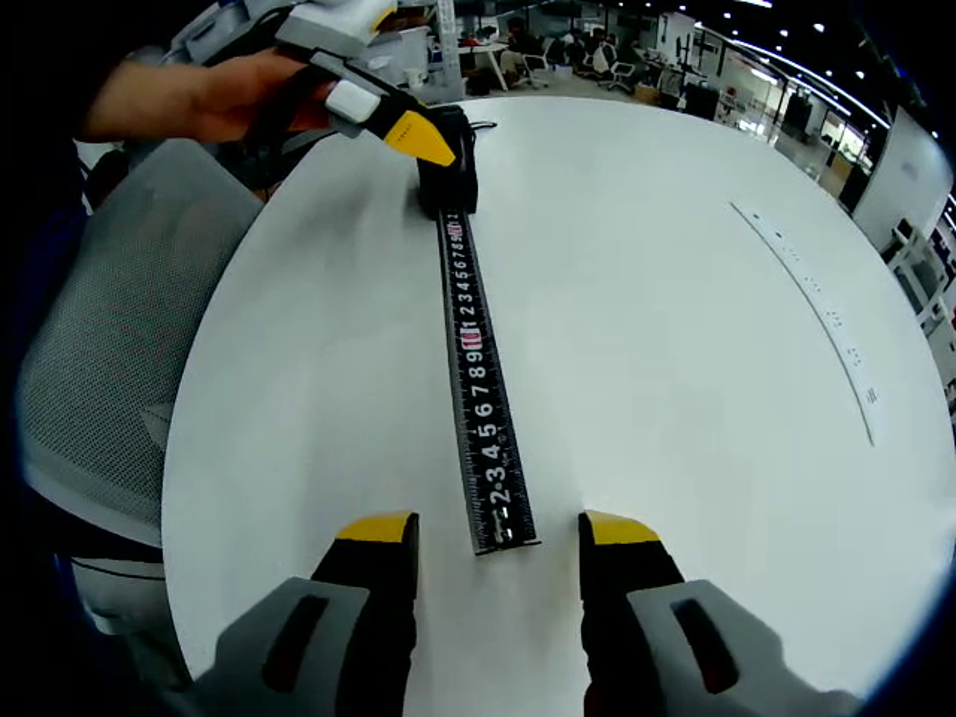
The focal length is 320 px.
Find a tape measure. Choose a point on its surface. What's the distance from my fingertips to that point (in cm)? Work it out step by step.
Where the fingertips would meet: at (500, 511), depth ≈ 12.5 cm
Tape measure: at (496, 493), depth ≈ 12.0 cm
Ahead = object depth - fingertip depth = 12.0 - 12.5 = -0.5 cm
Right of the fingertips ≈ -0.2 cm
Down from the fingertips ≈ -1.1 cm
Distance = √(ahead² + right² + down²) = √((-0.5)² + (-0.2)² + (-1.1)²) = 1.2 cm
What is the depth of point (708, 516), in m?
0.12
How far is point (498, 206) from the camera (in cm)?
24.2
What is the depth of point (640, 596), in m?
0.06
